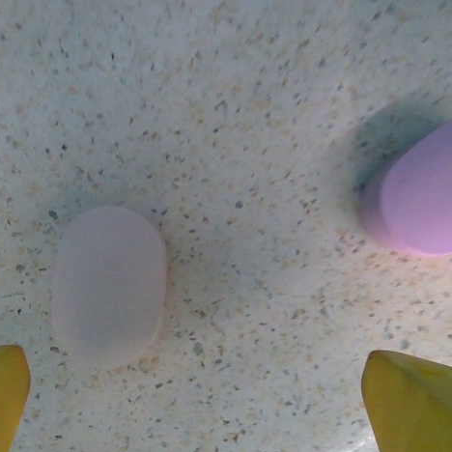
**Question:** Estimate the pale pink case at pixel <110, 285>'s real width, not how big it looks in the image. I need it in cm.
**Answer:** 4.1

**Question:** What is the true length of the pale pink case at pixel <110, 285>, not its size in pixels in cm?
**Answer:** 5.8

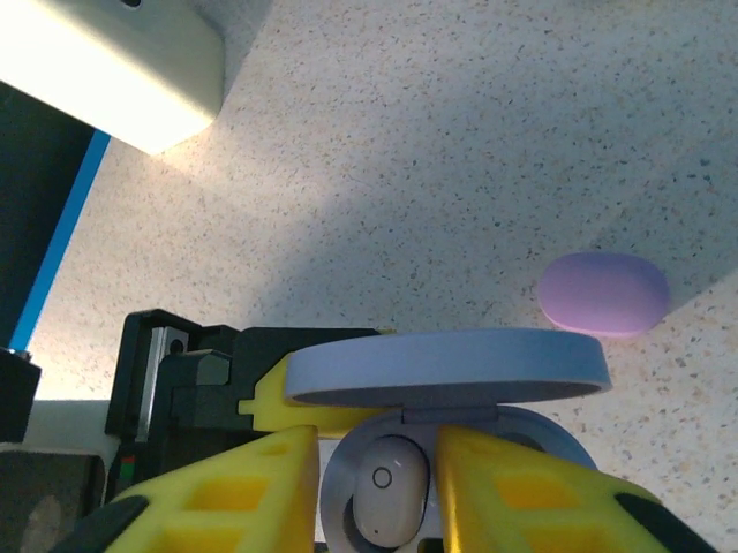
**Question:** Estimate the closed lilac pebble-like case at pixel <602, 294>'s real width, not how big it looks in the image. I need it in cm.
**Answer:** 4.1

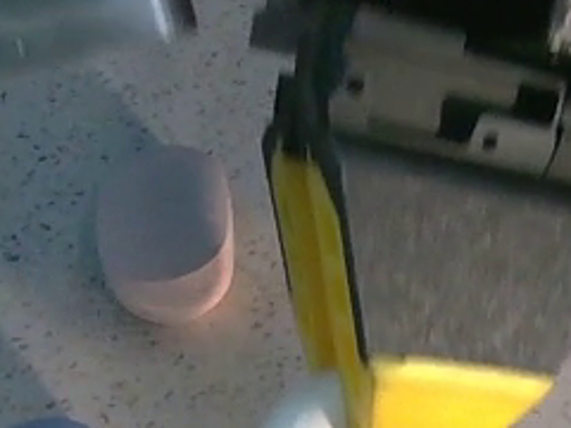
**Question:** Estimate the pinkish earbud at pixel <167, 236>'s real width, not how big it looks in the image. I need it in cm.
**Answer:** 4.1

